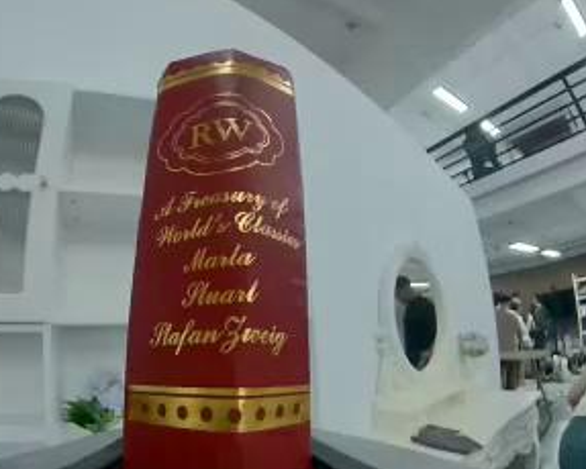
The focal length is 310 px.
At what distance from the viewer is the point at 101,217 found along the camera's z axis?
765 millimetres

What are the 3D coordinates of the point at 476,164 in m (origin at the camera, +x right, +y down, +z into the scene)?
(2.596, -1.014, 4.189)

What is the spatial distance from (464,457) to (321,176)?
1197 mm

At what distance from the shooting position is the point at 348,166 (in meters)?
1.536

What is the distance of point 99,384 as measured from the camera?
0.588 metres

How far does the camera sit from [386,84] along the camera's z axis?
468.0 cm

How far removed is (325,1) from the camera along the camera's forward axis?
11.357 feet

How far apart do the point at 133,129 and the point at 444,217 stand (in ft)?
6.028

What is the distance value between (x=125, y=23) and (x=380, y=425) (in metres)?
2.009

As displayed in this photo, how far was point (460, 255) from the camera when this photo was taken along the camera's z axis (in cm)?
194.8

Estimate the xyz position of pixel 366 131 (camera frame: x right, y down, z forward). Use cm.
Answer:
(42.2, -58.1, 174.5)

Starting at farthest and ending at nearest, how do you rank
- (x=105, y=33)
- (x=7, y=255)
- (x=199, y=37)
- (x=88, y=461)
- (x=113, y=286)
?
(x=199, y=37)
(x=105, y=33)
(x=113, y=286)
(x=7, y=255)
(x=88, y=461)

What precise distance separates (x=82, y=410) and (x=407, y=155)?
6.712 feet

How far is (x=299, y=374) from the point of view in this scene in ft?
0.262

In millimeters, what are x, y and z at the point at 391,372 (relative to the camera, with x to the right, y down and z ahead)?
(446, 589, 1273)

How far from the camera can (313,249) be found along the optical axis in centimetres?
125.0

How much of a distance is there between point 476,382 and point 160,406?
1.952 metres

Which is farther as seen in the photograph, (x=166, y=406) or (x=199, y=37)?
(x=199, y=37)

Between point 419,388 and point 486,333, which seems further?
point 486,333

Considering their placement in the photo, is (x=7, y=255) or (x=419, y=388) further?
(x=419, y=388)

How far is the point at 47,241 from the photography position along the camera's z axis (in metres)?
0.542

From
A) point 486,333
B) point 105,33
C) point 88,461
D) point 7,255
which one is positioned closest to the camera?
point 88,461

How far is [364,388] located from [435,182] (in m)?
1.450
